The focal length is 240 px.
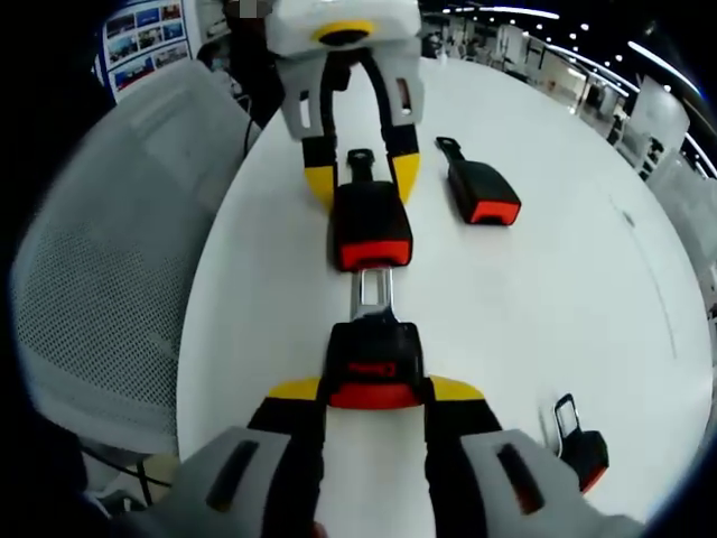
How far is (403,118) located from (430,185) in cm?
8.8

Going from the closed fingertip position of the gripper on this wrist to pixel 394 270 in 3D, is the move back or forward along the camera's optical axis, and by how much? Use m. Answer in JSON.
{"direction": "forward", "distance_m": 0.036}

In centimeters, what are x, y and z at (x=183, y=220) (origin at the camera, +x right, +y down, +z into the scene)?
(-20.0, -6.0, 19.7)

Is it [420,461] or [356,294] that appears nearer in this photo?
[420,461]

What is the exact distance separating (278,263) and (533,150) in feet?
1.30

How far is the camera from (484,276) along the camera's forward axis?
157mm

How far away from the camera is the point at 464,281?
0.16 meters

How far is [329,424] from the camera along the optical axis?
0.11 metres

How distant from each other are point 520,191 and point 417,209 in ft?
0.44

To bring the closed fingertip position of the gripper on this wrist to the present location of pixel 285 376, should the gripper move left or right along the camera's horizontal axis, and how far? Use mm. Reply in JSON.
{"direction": "left", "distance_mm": 52}

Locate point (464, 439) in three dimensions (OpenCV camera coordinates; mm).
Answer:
(30, 50, 55)

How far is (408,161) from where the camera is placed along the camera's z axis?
151 millimetres

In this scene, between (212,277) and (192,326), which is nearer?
(192,326)

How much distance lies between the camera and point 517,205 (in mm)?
159

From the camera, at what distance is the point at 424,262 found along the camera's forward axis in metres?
0.16

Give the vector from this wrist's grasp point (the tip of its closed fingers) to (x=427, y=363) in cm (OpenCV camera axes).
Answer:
(3.1, -1.0, 0.3)

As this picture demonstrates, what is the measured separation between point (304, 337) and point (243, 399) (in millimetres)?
57

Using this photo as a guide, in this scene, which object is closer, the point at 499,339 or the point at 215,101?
the point at 499,339

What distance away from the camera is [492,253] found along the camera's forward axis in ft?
0.55

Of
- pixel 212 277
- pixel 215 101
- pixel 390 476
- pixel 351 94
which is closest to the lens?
pixel 390 476

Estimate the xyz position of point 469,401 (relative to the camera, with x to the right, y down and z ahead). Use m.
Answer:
(0.040, 0.050, 0.077)

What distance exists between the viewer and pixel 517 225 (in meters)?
0.18

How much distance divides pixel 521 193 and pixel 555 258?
8.6 cm

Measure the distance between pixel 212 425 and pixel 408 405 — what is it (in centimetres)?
12.4

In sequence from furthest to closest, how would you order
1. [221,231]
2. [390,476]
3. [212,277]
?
1. [221,231]
2. [212,277]
3. [390,476]

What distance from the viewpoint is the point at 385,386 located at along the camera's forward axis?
0.10 meters

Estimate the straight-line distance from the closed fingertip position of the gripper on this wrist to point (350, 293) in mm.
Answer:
59
